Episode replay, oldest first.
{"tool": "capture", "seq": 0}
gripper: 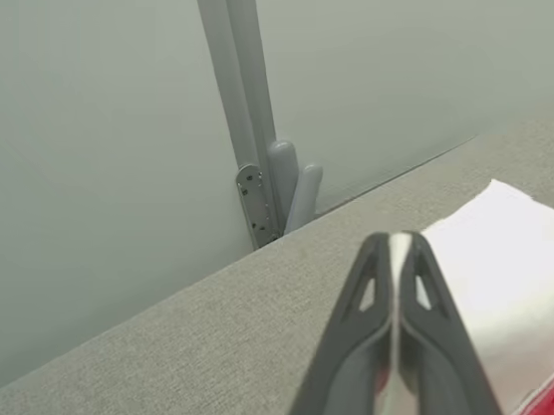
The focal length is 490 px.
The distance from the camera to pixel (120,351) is 316 millimetres.
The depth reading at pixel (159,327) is 323 millimetres.
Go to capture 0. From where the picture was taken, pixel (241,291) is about 330 millimetres away.
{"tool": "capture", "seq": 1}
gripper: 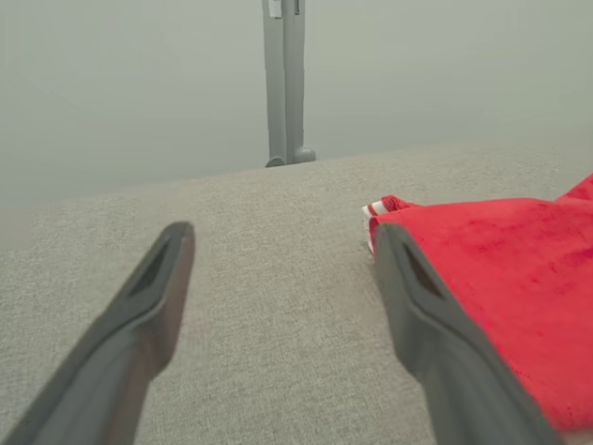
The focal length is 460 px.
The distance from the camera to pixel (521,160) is 466 millimetres.
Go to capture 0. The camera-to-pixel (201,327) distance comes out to 318 millimetres.
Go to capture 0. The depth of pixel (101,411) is 289 millimetres.
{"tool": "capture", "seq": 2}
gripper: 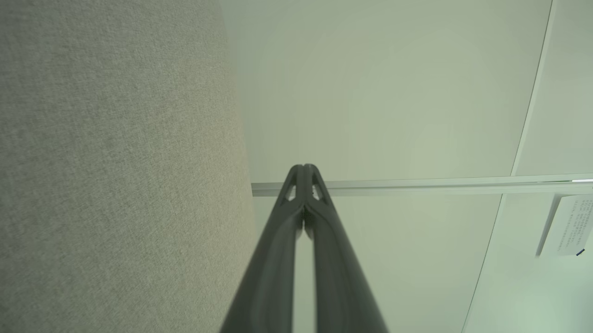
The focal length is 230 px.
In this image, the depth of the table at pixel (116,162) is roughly 167 millimetres.
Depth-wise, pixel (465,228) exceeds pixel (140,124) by 719 millimetres.
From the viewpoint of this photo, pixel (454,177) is 834 millimetres away.
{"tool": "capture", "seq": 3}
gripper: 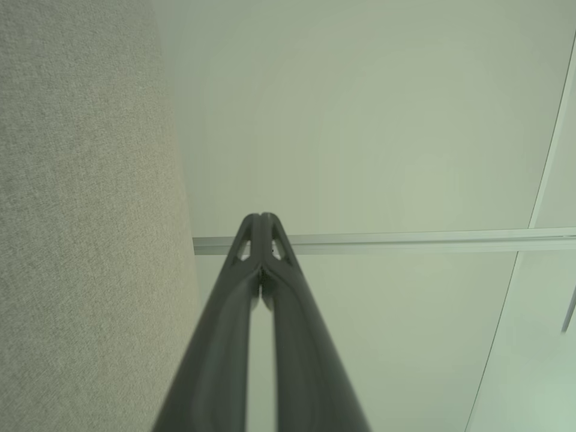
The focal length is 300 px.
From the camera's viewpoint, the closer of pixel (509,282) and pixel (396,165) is pixel (396,165).
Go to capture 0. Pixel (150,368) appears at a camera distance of 304 millimetres.
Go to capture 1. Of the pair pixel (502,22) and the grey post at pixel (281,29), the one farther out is pixel (502,22).
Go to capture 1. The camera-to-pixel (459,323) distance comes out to 82 millimetres.
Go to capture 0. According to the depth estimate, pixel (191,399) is 282 millimetres from the camera.
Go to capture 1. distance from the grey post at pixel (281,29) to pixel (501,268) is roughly 572 millimetres
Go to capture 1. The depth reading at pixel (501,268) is 270 millimetres.
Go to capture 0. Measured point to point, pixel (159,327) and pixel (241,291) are 54 millimetres apart.
